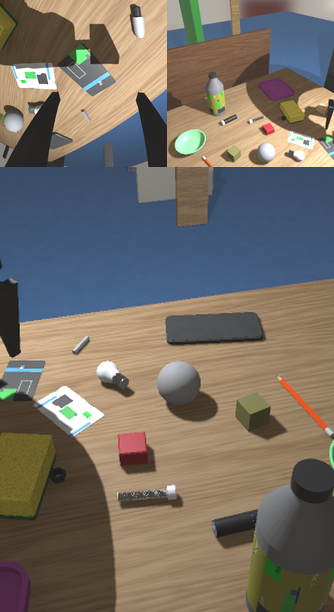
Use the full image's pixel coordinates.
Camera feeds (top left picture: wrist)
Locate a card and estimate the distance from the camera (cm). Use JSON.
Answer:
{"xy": [86, 71], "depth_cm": 17.6}

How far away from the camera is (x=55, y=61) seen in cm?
17.2

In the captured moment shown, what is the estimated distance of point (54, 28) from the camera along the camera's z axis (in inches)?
5.53

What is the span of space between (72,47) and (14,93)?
17.4cm

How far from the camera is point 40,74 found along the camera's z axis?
0.614ft

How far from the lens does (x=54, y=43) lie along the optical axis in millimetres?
154

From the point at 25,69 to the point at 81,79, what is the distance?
0.336 feet

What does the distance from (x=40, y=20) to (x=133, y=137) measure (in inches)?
88.69

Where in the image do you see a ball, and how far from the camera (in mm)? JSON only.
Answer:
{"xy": [13, 120], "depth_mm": 223}

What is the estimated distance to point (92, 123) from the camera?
0.264 m

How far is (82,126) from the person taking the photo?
0.901 ft

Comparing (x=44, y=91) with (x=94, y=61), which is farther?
(x=44, y=91)

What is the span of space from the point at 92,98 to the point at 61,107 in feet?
0.235

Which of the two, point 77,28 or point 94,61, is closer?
point 77,28

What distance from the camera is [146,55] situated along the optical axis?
149 mm

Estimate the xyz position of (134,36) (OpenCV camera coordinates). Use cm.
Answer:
(6.9, -6.6, 13.6)

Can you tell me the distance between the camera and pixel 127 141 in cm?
193.8

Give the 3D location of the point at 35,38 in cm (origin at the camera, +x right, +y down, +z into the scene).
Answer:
(-7.2, -6.7, 15.0)

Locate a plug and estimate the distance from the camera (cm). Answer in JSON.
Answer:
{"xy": [138, 22], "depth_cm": 11.2}

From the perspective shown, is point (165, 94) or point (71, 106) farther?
point (165, 94)
